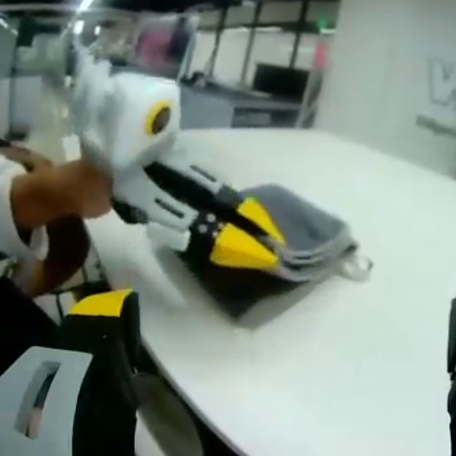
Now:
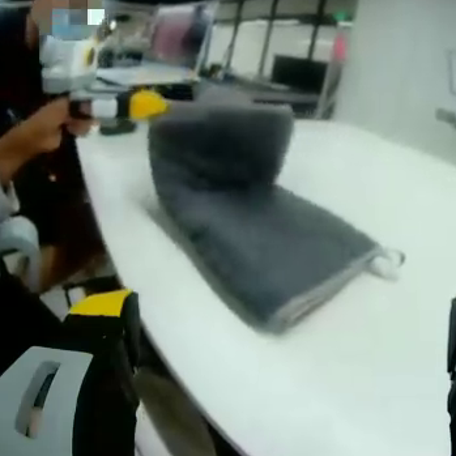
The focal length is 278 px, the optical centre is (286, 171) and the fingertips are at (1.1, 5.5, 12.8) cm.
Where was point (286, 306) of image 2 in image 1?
[260, 303]
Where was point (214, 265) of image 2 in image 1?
[195, 265]
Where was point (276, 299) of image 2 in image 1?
[251, 297]
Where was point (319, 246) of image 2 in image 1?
[298, 247]
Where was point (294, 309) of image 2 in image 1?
[268, 306]
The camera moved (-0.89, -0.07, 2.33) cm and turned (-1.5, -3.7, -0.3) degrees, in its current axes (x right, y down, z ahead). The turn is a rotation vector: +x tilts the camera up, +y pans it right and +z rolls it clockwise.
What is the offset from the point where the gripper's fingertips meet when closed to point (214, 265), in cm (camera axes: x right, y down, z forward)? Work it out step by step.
In image 1: (195, 265)
Lens distortion: too large to triangulate
Depth ≈ 23.8 cm
Right of the camera ≈ -6.6 cm
Down from the camera ≈ 8.7 cm
From the fingertips = (right, down, depth) - fingertips = (-6.6, 8.7, 23.8) - (1.1, 5.5, 12.8) = (-7.7, 3.2, 11.0) cm
Would the fingertips close on that exact spot? no
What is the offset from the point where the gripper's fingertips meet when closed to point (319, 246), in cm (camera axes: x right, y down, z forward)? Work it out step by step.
In image 1: (298, 247)
Lens distortion: small
Corrected for the turn = (298, 247) rotated by (1.5, 3.7, 0.3) degrees = (316, 240)
Disparity in y = 240 - 246 = -6 px, too small to triangulate
Depth ≈ 27.9 cm
Right of the camera ≈ 3.4 cm
Down from the camera ≈ 7.8 cm
From the fingertips = (right, down, depth) - fingertips = (3.4, 7.8, 27.9) - (1.1, 5.5, 12.8) = (2.3, 2.3, 15.1) cm
Would the fingertips close on that exact spot? no
